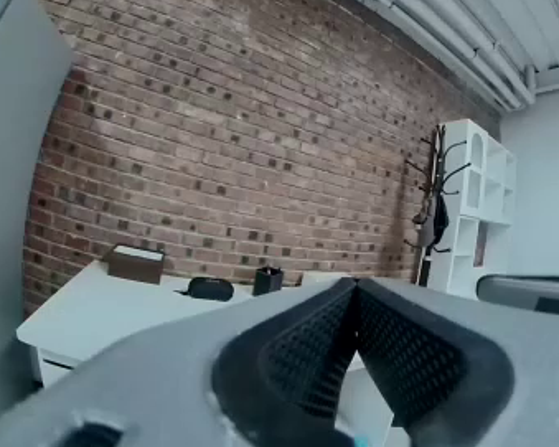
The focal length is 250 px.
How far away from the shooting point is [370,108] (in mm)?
1312

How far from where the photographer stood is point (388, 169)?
1.426 m

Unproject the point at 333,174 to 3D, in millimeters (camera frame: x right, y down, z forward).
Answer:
(288, -263, 1307)

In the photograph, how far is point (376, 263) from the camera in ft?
4.931

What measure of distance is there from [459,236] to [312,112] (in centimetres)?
124.1

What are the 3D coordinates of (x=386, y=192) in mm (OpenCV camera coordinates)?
(660, -178, 1446)

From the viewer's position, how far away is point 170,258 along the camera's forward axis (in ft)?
3.681

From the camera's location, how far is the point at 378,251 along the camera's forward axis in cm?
149.2

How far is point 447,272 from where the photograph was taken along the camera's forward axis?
4.317 feet

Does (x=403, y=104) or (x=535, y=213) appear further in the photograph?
(x=535, y=213)

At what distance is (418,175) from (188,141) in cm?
143.6

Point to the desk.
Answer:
[91, 312]

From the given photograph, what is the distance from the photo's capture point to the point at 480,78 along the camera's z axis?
56.52 inches

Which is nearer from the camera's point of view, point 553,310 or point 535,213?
point 553,310

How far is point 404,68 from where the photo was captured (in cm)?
134.8

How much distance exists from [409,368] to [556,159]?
2741 mm

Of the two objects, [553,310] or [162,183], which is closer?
[553,310]

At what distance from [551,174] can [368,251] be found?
1.923 m
